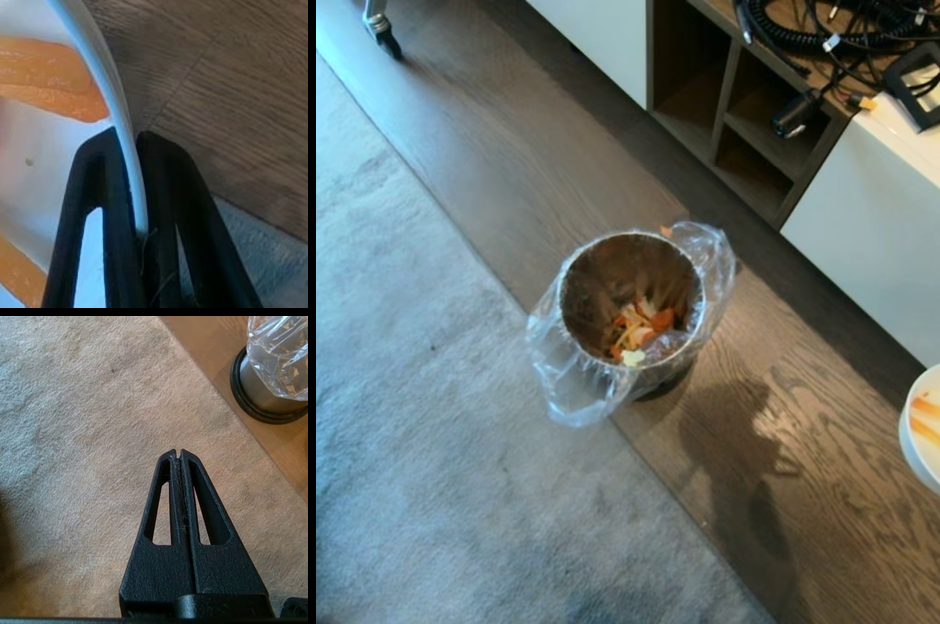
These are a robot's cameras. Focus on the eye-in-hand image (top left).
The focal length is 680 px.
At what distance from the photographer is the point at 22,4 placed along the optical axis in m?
0.134

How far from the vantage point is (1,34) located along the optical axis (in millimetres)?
133

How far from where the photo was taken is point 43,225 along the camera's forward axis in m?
0.151

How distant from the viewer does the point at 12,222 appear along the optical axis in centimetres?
15.1

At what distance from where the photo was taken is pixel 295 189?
2.331ft

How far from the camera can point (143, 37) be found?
61.5 centimetres

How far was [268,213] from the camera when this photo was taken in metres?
0.727
